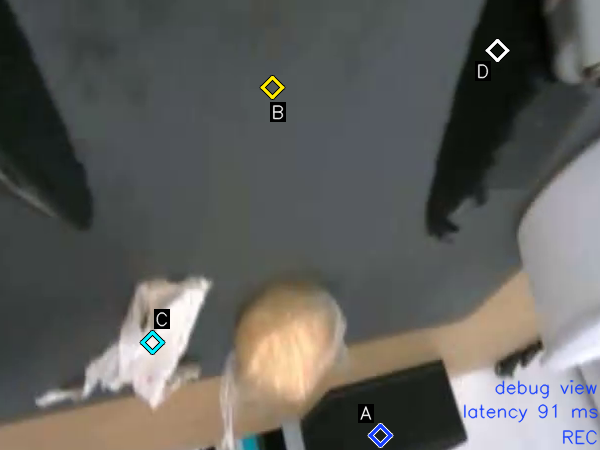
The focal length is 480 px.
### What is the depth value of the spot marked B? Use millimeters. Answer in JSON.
{"estimate_mm": 227}

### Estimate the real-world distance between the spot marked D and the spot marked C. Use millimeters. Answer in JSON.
{"estimate_mm": 295}

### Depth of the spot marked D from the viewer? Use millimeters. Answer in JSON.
{"estimate_mm": 95}

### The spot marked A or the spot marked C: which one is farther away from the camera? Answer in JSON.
{"estimate": "spot marked A"}

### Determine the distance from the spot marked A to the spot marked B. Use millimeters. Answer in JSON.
{"estimate_mm": 532}

